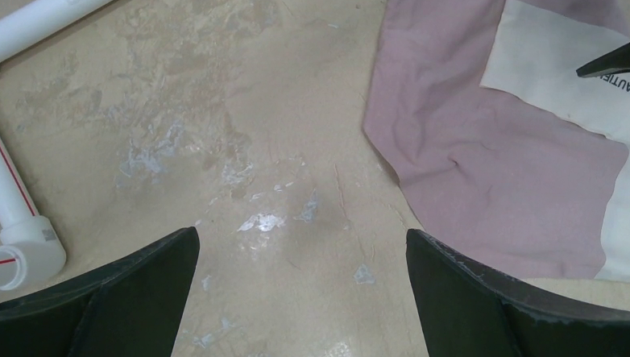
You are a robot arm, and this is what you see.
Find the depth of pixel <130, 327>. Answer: 0.094 metres or so.
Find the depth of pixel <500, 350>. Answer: 0.072 metres or so.
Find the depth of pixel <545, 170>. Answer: 0.283 metres or so.
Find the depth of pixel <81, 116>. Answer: 0.313 metres or so.
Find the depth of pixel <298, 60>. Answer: 0.302 metres or so.
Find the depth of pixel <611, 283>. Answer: 0.275 metres or so.
